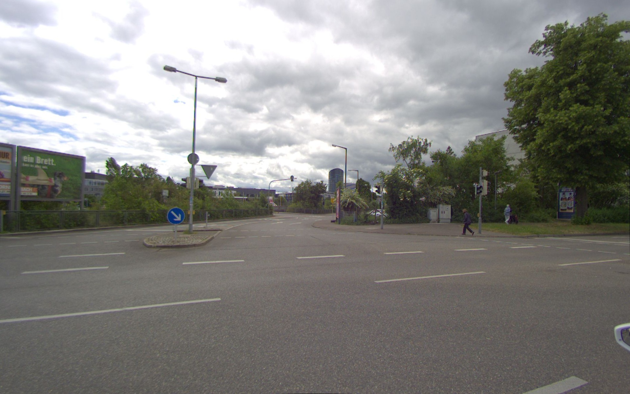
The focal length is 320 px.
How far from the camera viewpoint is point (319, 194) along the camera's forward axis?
257ft

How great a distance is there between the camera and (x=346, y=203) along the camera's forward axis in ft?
109

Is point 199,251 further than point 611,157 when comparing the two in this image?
No

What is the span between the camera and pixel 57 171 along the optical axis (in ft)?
64.1

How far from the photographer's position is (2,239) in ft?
43.2

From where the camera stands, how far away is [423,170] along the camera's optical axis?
26648 millimetres

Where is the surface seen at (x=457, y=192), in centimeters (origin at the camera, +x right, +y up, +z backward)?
(1188, 59, -2739)

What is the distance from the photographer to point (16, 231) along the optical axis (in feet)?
54.2

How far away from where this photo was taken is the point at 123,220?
2379 centimetres

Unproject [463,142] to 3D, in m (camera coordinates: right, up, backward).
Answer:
(15.65, 5.77, -34.52)

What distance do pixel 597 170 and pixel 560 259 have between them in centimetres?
1775

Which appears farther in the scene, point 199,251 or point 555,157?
point 555,157

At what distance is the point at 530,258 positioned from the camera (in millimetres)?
9279

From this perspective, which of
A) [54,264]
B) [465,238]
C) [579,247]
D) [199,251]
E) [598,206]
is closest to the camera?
[54,264]

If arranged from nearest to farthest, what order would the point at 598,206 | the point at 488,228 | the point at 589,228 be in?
the point at 488,228
the point at 589,228
the point at 598,206

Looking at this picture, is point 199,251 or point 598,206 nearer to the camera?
point 199,251

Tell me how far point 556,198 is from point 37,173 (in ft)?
137

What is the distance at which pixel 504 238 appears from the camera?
16081 mm

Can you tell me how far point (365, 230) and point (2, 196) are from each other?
19.7 meters

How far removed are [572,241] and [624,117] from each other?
11353mm

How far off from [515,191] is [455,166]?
976 cm

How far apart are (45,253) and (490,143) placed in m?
34.7

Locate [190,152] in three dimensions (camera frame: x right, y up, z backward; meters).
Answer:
(-6.76, 2.41, -17.22)
